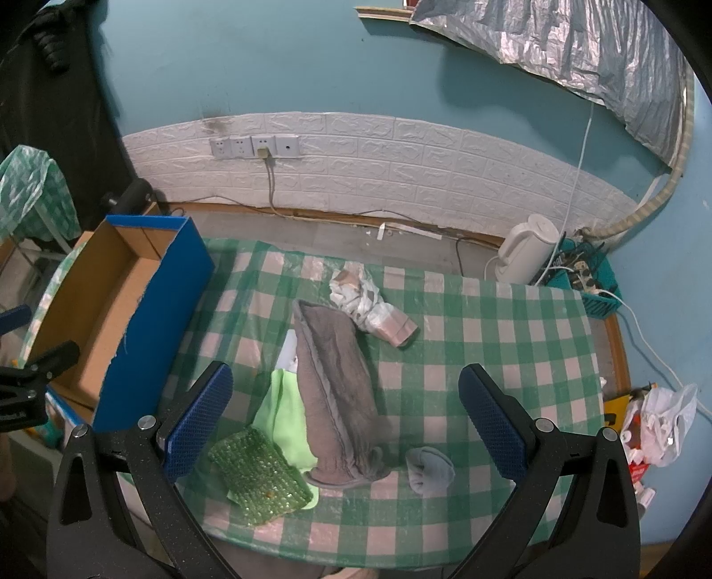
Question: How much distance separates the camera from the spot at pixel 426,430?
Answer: 29.2 centimeters

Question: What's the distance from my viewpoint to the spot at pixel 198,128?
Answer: 74.5 centimeters

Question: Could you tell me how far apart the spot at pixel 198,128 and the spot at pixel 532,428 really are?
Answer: 107.5 centimeters

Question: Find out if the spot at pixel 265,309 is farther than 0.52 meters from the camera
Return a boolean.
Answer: false

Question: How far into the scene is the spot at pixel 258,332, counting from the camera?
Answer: 34.0 centimeters

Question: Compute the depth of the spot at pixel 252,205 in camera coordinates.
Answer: 102.0 centimeters

